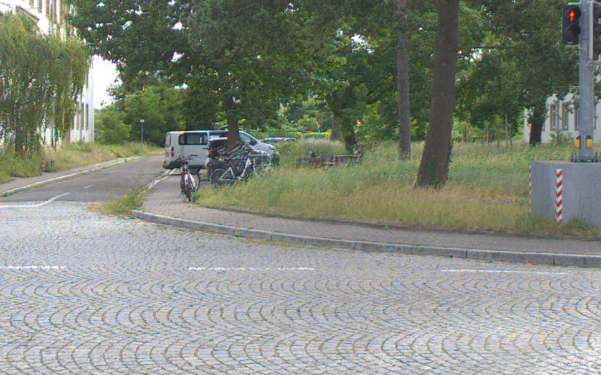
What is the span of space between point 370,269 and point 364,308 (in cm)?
278

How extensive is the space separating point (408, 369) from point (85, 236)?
9.85 metres

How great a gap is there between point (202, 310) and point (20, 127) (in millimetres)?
37684

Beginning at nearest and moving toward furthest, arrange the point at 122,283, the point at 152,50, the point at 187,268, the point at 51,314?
the point at 51,314
the point at 122,283
the point at 187,268
the point at 152,50

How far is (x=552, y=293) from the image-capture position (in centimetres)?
982

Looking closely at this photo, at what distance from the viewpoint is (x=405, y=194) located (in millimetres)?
21652

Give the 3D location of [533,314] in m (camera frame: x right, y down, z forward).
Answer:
(1.96, 1.02, 8.69)

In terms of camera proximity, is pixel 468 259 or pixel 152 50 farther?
pixel 152 50

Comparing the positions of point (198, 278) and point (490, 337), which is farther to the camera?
point (198, 278)

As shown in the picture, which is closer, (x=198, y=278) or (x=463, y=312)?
(x=463, y=312)

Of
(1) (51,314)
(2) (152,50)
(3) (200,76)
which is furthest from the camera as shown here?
(3) (200,76)

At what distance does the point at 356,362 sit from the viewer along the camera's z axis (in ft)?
22.7

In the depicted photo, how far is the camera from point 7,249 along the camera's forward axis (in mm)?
14030

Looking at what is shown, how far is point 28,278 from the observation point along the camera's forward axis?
35.2 feet

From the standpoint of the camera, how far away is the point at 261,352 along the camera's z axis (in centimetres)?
714

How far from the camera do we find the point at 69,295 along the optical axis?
9.56 meters

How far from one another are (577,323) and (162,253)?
6698 mm

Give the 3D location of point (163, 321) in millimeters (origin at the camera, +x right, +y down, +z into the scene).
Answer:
(-1124, 1049, 8228)

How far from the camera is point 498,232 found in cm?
1583

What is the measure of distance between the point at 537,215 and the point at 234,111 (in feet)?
67.0

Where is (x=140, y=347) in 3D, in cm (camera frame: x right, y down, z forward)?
(-117, 111, 733)

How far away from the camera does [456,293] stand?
32.7ft

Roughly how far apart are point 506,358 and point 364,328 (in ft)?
4.41
